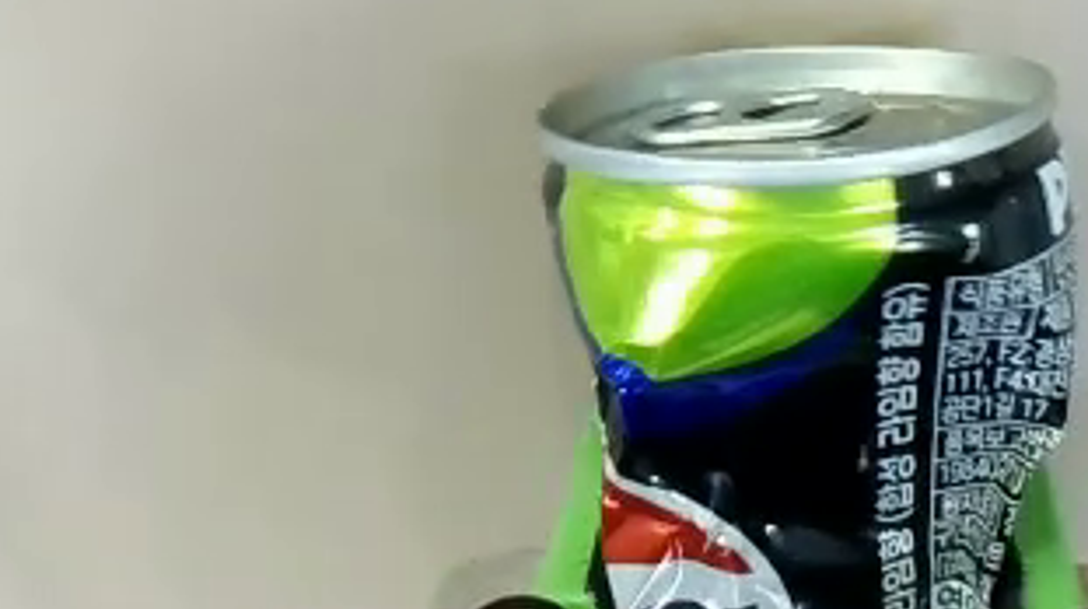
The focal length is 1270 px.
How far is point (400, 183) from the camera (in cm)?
16.0
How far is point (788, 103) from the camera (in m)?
0.120
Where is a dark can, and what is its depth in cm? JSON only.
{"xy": [809, 236], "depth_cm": 10.7}
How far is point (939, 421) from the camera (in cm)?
11.0
